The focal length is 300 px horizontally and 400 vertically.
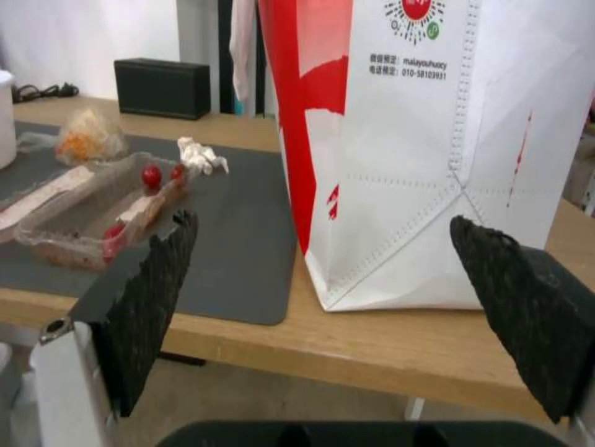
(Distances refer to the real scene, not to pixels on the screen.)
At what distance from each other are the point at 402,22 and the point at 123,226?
11.91 inches

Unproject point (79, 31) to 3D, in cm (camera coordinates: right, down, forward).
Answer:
(-62.0, -40.3, 83.9)

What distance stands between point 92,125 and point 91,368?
52.3cm

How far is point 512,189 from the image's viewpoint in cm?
25.0

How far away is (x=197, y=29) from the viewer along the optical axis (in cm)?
92.0

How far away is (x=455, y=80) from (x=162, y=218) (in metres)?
0.345

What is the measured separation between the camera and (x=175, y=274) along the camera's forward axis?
110 millimetres

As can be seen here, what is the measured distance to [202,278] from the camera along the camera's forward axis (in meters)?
0.310

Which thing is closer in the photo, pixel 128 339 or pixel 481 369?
pixel 128 339

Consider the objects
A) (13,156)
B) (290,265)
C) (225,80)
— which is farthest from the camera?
(225,80)

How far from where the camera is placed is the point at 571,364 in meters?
0.074

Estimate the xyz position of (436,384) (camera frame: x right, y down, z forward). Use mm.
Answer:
(113, 100, 248)

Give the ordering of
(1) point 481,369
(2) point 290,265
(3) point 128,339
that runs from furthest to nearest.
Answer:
(2) point 290,265 → (1) point 481,369 → (3) point 128,339

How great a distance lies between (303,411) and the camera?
1.106m

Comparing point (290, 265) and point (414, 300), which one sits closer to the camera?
point (414, 300)

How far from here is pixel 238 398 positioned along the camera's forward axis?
112.3cm

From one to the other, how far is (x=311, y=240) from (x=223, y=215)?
17.9 centimetres

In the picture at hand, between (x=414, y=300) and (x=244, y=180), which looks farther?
(x=244, y=180)

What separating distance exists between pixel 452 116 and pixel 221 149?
0.484 meters

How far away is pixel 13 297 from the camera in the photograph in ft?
0.901

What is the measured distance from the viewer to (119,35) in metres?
0.833

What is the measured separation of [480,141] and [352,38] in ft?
0.386

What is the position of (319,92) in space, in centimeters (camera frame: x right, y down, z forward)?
(1.6, -7.9, 24.3)
